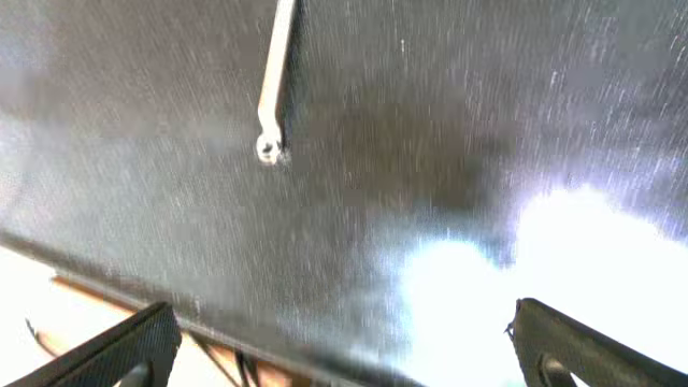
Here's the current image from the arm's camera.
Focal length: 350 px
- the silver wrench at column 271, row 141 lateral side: left
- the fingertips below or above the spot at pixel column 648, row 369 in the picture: above
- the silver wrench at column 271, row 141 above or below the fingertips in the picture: above
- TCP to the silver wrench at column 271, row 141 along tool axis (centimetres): 18.2
